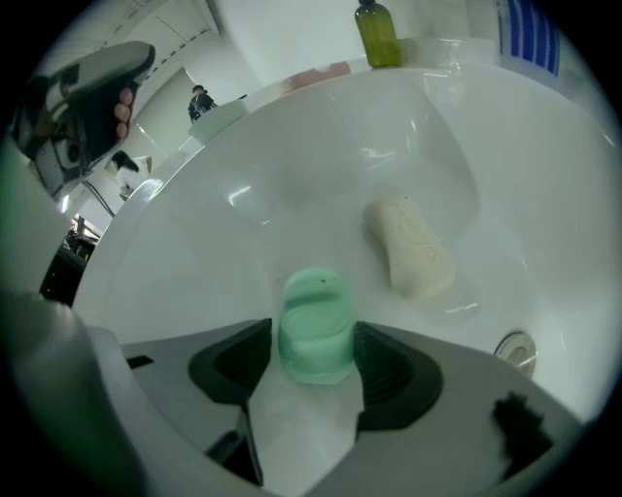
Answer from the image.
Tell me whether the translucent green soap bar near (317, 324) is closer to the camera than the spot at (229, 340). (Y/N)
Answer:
N
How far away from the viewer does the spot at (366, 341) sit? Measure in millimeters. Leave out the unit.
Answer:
73
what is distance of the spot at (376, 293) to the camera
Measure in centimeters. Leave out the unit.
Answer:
12.0
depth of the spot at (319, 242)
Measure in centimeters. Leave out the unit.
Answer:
14.7
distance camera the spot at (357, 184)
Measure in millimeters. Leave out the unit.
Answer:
156
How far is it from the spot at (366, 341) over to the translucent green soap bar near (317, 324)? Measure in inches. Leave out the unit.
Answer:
1.3
